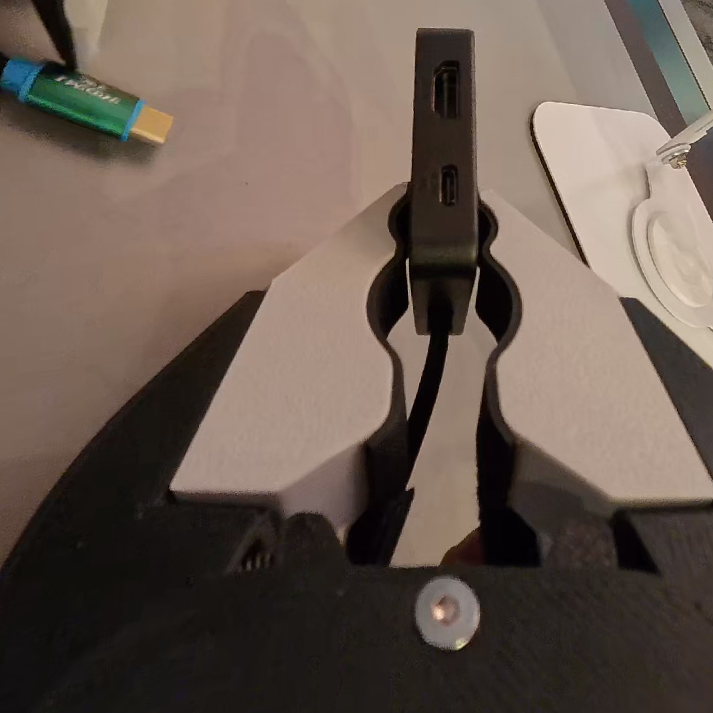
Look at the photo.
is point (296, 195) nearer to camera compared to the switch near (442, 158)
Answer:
no
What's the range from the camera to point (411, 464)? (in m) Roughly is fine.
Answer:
about 0.16 m
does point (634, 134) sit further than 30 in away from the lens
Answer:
no
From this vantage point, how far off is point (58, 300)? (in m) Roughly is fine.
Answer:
about 0.16 m
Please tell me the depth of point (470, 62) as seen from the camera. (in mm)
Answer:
about 101 mm
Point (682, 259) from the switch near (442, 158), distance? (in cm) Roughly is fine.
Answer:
about 27 cm
